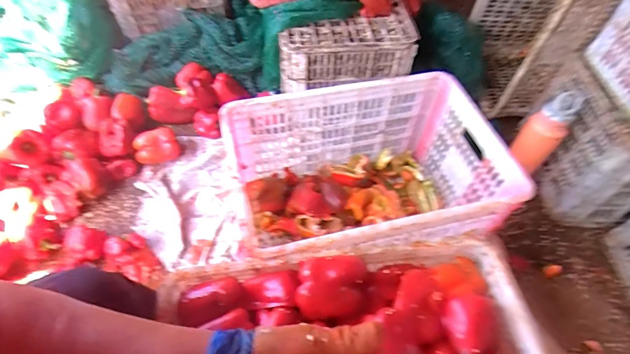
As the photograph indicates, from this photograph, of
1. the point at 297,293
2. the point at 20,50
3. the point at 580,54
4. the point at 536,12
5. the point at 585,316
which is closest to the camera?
the point at 297,293

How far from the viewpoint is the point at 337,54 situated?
925 mm

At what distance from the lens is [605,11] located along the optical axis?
34.34 inches

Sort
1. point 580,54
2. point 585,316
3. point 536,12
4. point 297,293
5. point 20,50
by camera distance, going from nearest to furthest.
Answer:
point 297,293, point 585,316, point 580,54, point 20,50, point 536,12

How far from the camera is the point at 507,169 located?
710 millimetres

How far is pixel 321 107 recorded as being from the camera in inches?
32.43

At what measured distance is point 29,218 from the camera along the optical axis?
841mm

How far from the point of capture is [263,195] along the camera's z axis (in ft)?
2.842

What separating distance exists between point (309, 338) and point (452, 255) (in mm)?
391

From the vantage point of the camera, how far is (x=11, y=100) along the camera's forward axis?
1075 mm

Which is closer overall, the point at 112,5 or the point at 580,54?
the point at 580,54

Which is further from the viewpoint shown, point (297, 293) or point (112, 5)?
point (112, 5)

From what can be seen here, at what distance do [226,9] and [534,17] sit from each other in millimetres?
1030

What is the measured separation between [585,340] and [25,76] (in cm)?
156.3

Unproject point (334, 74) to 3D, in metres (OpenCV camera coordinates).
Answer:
(0.051, -0.269, 0.976)

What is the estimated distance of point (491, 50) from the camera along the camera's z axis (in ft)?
4.415

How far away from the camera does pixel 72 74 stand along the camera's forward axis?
3.611 ft

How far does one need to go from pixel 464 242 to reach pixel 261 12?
890mm

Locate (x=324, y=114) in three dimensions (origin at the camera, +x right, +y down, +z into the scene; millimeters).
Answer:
(22, -142, 844)

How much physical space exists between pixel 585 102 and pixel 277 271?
80.0 cm

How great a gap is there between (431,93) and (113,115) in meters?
0.855

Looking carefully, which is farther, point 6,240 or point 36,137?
point 36,137

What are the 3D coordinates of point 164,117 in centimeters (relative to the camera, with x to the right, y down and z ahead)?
(-43.0, -17.1, 106.8)
